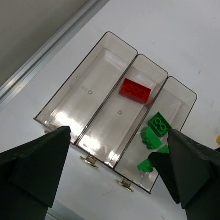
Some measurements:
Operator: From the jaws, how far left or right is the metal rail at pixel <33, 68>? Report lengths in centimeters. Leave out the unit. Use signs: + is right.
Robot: -19.0
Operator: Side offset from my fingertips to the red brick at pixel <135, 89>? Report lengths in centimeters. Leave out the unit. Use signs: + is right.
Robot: +2.7
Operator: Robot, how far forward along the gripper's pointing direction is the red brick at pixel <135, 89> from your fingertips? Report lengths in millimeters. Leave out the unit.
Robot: 207
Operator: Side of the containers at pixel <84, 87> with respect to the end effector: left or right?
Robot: left
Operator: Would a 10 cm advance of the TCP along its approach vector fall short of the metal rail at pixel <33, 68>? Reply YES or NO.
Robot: YES
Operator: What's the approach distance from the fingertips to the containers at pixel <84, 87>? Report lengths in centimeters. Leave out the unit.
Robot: 20.5
